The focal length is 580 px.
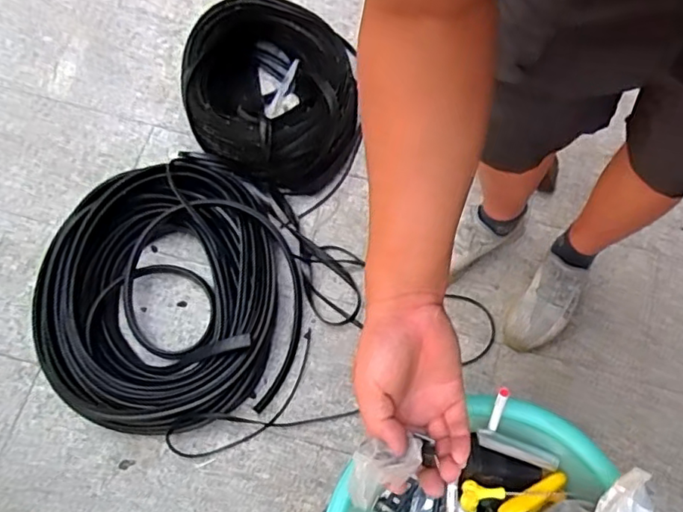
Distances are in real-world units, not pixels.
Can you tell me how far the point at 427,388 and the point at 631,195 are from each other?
22.07 inches

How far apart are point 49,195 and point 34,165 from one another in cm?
9.8

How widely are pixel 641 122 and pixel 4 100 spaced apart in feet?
4.88

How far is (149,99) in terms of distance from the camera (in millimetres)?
1512

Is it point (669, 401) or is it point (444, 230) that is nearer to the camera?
point (444, 230)

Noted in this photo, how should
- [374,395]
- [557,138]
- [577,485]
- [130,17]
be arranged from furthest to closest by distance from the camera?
[130,17], [557,138], [577,485], [374,395]

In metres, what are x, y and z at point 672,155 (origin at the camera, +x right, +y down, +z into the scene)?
(0.424, -0.128, 0.727)

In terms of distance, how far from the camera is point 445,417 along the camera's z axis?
20.01 inches

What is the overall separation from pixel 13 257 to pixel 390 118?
3.916 feet

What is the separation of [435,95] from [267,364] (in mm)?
859

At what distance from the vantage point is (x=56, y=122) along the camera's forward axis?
1531 mm

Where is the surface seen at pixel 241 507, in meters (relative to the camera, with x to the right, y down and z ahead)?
(-0.190, 0.484, 1.102)

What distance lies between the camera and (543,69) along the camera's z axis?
65.0cm

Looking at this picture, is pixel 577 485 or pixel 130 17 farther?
pixel 130 17

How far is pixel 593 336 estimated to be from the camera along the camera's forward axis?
1.17 m

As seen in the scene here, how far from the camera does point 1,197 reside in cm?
143.6

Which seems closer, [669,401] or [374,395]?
[374,395]

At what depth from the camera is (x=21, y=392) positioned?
1.24 meters

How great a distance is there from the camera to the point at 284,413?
1164mm

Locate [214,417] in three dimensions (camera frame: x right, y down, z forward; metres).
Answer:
(-0.247, 0.319, 1.147)

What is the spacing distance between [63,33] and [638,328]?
157.5cm

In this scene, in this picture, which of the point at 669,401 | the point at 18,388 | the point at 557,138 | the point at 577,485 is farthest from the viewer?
the point at 18,388

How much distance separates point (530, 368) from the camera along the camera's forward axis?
3.761ft
